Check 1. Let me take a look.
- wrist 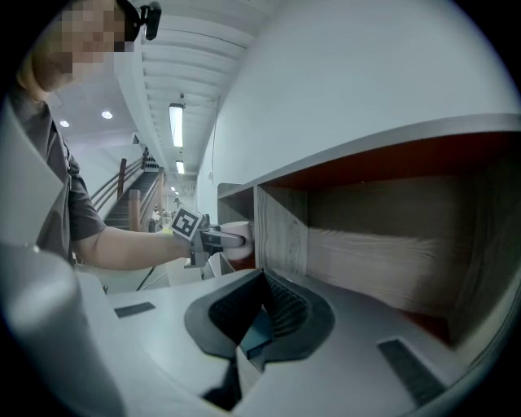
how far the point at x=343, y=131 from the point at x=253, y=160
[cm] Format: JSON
{"result_cm": 40.1}
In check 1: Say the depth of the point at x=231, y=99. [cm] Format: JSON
{"result_cm": 93.6}
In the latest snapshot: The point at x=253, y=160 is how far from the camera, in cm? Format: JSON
{"result_cm": 54.8}
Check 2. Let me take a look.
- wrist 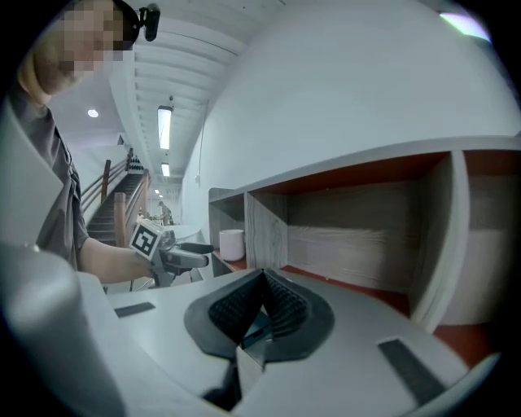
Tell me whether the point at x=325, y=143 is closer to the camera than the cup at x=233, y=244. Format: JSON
{"result": true}
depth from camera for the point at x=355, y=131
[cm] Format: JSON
{"result_cm": 21.6}
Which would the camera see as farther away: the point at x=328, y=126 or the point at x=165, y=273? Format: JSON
{"result": "point at x=328, y=126"}
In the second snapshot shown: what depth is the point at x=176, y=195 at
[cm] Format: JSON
{"result_cm": 350.1}
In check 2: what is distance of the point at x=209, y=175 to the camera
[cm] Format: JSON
{"result_cm": 108.7}
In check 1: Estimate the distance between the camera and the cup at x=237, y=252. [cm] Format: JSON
{"result_cm": 30.4}
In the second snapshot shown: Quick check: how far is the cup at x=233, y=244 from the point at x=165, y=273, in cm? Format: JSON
{"result_cm": 20.9}
